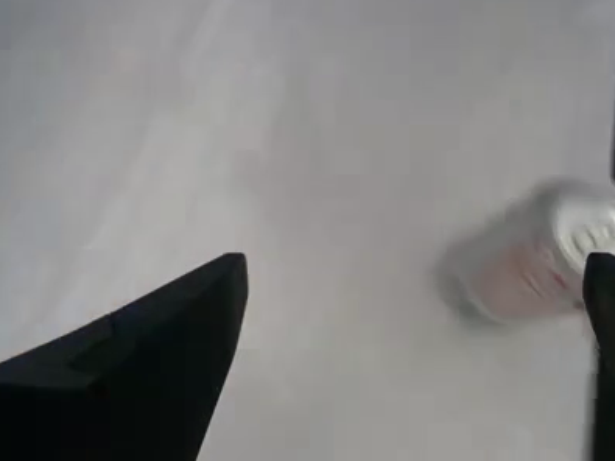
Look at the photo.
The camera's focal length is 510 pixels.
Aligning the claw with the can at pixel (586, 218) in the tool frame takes 9.3 cm to the right and 3.9 cm down.
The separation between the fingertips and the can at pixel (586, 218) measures 15.6 cm.
